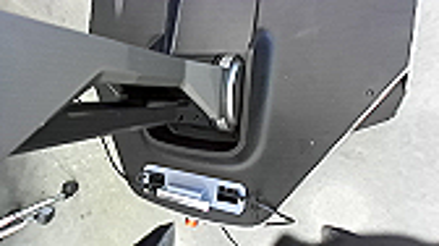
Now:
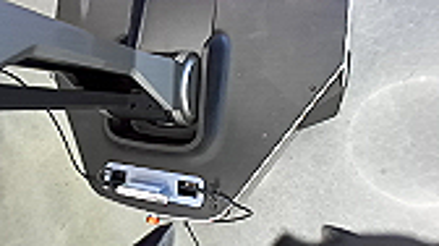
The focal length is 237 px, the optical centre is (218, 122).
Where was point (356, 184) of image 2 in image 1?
[399, 116]
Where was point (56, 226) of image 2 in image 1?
[83, 158]
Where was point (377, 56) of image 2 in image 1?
out of view
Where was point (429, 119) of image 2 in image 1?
out of view
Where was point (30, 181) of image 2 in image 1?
hidden
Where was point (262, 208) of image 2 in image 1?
hidden
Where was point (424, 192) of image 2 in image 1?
out of view
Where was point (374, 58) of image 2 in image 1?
out of view
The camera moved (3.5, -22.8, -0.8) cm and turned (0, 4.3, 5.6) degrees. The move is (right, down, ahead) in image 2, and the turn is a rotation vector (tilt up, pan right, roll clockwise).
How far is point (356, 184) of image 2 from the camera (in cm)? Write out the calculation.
Same point in image 1: (399, 116)
Lens distortion: small
With the camera's turn undone = (399, 116) rotated by (0, -4.3, -5.6) degrees = (371, 100)
Shift in y = 100 − 184 = -84 px
Pixels from centre = 100 − 122 = -22 px
Depth = (focal length × move down − pixels from centre × move ahead) / shift = (237 × (-22.8) − (-22) × (-0.8)) / (-84) = (-5403.6 − 17.6) / (-84) = -5421.2 / (-84) = 64.5 cm
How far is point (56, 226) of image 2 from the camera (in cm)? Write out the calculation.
Same point in image 1: (83, 158)
Lens distortion: small
With the camera's turn undone = (83, 158) rotated by (0, -4.3, -5.6) degrees = (63, 174)
Shift in y = 174 − 226 = -52 px
Pixels from centre = 174 − 122 = 52 px
Depth = (focal length × move down − pixels from centre × move ahead) / shift = (237 × (-22.8) − 52 × (-0.8)) / (-52) = (-5403.6 − (-41.6)) / (-52) = -5362 / (-52) = 103.1 cm
